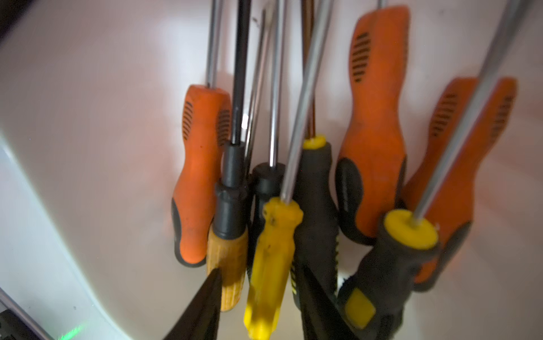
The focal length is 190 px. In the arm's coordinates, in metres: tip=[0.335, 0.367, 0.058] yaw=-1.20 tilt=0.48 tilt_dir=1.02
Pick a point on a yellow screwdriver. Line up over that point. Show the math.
Yellow screwdriver: pixel (276, 235)
Spot straight below the gripper: (266, 278)
Offset right in the picture ~ 0.008 m
Offset up in the picture ~ 0.026 m
Picture right, in the arm's axes = (cos(yaw), sin(yaw)) = (cos(-1.20), sin(-1.20)) = (0.362, -0.932)
Picture up, in the arm's axes = (-sin(yaw), cos(yaw)) = (0.932, 0.362)
Move = offset right * picture right + offset up * picture up = 0.008 * (0.362, -0.932) + 0.026 * (0.932, 0.362) = (0.027, 0.002) m
Target = tip + move = (0.335, 0.367) + (0.027, 0.002) = (0.362, 0.369) m
Distance to move = sqrt(0.027**2 + 0.002**2) = 0.027 m
Already lined up (within 0.02 m)? 0.027 >= 0.02, so no
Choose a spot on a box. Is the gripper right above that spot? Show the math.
Box: pixel (88, 133)
Spot straight below the gripper: (266, 278)
Offset right in the picture ~ -0.058 m
Offset up in the picture ~ 0.066 m
Picture right, in the arm's axes = (cos(yaw), sin(yaw)) = (cos(-1.20), sin(-1.20)) = (0.362, -0.932)
Picture up, in the arm's axes = (-sin(yaw), cos(yaw)) = (0.932, 0.362)
Move = offset right * picture right + offset up * picture up = -0.058 * (0.362, -0.932) + 0.066 * (0.932, 0.362) = (0.041, 0.078) m
Target = tip + move = (0.335, 0.367) + (0.041, 0.078) = (0.376, 0.445) m
Distance to move = sqrt(0.041**2 + 0.078**2) = 0.088 m
Lined up (within 0.02 m)? 0.088 >= 0.02, so no
